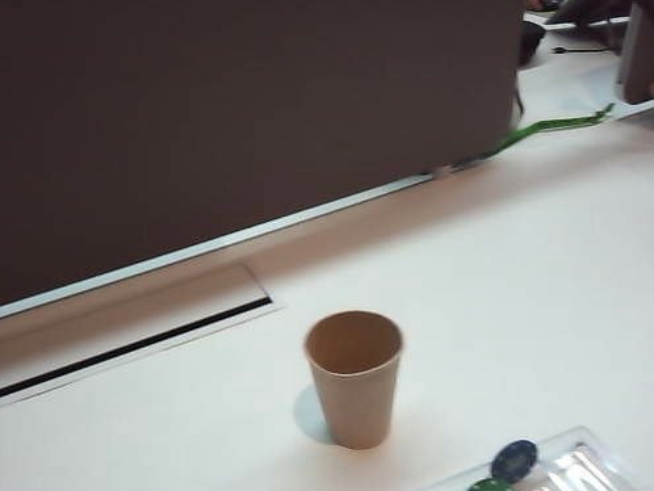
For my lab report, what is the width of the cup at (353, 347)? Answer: ~5.9 centimeters
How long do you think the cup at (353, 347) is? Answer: ~10.6 centimeters
